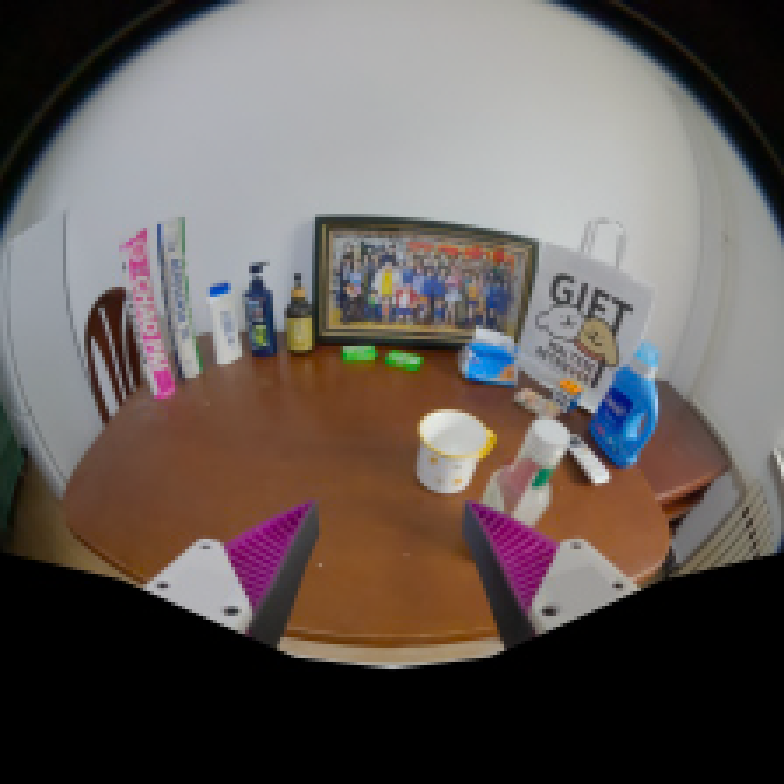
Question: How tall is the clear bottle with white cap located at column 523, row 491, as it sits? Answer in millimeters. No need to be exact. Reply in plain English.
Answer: As it sits, the clear bottle with white cap located at column 523, row 491 is 203 millimetres tall.

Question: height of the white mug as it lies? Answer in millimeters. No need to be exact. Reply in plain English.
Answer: In this pose, the height of the white mug is 89 millimetres.

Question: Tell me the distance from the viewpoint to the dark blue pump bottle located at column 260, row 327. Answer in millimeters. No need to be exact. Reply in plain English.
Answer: The dark blue pump bottle located at column 260, row 327 appears at a camera distance of 680 millimetres.

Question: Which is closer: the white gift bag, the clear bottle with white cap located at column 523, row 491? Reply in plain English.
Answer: Of the white gift bag and the clear bottle with white cap located at column 523, row 491, the camera is closer to the clear bottle with white cap.

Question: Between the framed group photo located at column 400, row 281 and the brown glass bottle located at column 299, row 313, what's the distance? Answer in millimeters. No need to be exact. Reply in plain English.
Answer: The Euclidean distance from the framed group photo located at column 400, row 281 to the brown glass bottle located at column 299, row 313 measures 269 millimetres.

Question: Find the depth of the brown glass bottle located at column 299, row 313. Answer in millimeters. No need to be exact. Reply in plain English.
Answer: The distance from the camera to the brown glass bottle located at column 299, row 313 comes out to 688 millimetres.

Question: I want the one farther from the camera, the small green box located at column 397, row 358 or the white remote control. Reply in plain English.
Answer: Of the small green box located at column 397, row 358 and the white remote control, the more distant from the viewpoint is the small green box.

